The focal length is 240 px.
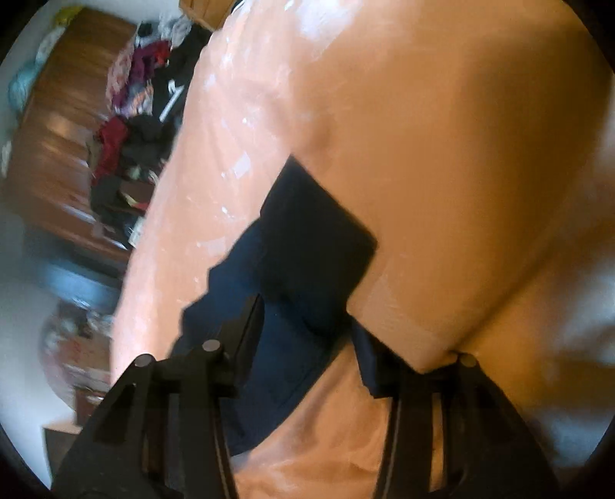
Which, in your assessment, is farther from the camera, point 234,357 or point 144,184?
point 144,184

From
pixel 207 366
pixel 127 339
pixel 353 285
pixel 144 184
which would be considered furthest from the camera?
pixel 144 184

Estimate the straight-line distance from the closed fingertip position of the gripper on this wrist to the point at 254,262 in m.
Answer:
0.045

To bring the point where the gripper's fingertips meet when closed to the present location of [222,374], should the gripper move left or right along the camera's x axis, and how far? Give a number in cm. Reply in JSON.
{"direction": "left", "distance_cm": 2.7}

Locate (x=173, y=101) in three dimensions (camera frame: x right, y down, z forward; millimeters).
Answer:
(-695, -764, 929)

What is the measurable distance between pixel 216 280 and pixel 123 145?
4.785 ft

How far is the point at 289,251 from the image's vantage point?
4.83 inches

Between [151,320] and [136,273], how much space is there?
49.9 centimetres

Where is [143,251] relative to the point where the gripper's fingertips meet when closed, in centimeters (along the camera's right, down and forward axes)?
(-58.6, -1.8, 58.4)

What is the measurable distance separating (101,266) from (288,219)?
10.043 ft

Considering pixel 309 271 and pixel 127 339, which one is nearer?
pixel 309 271

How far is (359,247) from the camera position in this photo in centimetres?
9.4

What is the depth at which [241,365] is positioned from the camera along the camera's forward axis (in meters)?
0.070

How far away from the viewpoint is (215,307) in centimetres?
17.8

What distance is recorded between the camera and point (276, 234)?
5.14 inches

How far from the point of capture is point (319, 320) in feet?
0.350

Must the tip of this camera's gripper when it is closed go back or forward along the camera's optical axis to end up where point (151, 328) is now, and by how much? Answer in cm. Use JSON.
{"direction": "forward", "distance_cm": 26.2}

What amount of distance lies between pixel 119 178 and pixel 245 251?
1570 mm

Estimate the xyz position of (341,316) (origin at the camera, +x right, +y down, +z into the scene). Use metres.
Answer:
(0.016, 0.030, 0.100)

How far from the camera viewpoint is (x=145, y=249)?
2.265 ft

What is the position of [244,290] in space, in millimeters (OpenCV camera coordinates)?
(-40, 29, 151)

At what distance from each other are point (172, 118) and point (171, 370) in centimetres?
141.0

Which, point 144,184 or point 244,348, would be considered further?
point 144,184

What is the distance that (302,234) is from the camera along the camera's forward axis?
0.384 ft

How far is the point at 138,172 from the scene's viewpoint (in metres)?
1.256

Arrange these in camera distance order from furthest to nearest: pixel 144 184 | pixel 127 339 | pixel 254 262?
1. pixel 144 184
2. pixel 127 339
3. pixel 254 262
